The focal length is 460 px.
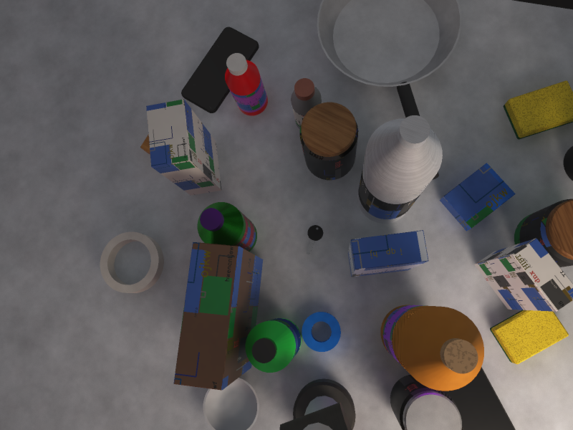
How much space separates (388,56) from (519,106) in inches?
9.14

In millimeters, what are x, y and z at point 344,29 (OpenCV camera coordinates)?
(105, -333, 825)

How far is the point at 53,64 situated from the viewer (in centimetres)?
88.2

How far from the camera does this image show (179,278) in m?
0.779

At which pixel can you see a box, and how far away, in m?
[477,197], 0.720 m

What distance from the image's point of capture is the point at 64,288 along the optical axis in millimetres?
797

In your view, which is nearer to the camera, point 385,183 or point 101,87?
point 385,183

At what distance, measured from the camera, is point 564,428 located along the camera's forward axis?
674 millimetres

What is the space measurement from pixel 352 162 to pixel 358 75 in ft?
0.573

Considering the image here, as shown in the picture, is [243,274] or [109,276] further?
[109,276]

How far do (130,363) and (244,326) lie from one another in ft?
0.789

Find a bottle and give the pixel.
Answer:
[434, 345]

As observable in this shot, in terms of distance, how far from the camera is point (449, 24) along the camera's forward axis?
78.4cm

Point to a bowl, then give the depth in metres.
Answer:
(231, 406), 0.727 metres

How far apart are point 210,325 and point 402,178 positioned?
290 mm

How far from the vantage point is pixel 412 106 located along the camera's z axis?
2.412ft

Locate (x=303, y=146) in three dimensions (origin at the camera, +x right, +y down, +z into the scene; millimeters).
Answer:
(25, -101, 676)

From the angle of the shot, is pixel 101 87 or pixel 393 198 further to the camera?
pixel 101 87

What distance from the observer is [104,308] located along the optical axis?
783mm

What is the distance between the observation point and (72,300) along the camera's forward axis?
2.597ft
